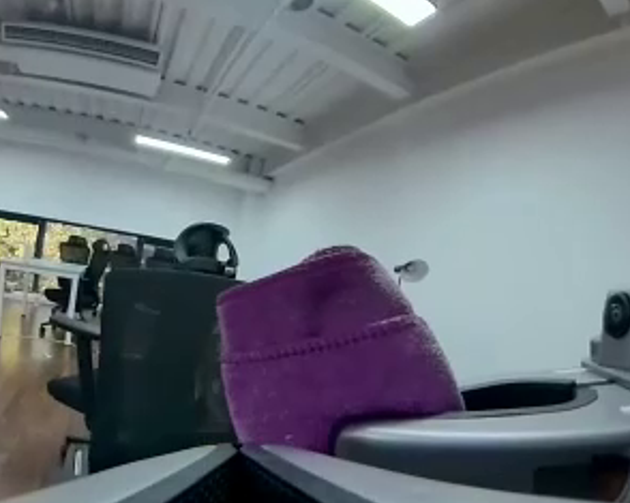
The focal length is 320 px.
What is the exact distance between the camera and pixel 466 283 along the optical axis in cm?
214.4

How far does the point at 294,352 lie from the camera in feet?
0.364

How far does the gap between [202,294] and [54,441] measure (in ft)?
4.451

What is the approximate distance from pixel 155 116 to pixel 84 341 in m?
3.986

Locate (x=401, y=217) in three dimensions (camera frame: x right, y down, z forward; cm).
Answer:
(71.3, -28.3, 273.0)

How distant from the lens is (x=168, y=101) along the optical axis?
3165 millimetres

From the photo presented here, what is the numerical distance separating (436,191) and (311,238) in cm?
162.9

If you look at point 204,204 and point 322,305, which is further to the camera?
point 204,204

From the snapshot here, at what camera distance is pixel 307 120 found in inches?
157.40

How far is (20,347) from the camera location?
197.7 centimetres

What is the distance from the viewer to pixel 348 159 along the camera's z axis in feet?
11.317

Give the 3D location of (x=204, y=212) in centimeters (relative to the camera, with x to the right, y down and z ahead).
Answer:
(-167.1, -62.5, 479.0)

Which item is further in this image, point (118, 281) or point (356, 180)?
point (356, 180)

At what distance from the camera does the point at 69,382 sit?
0.912 meters

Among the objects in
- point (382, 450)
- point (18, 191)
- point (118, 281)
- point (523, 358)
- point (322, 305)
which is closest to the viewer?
point (382, 450)

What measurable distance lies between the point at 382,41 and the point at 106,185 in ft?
12.753

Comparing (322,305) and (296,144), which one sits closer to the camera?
(322,305)

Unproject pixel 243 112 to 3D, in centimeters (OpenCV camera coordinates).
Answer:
(-77.8, -164.7, 362.4)

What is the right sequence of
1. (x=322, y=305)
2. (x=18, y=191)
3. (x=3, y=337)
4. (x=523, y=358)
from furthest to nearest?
1. (x=18, y=191)
2. (x=3, y=337)
3. (x=523, y=358)
4. (x=322, y=305)

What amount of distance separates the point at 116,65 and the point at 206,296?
9.226 feet

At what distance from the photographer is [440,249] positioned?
2369mm

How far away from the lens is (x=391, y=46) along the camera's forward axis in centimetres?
252.4

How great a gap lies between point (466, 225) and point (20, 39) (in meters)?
3.699
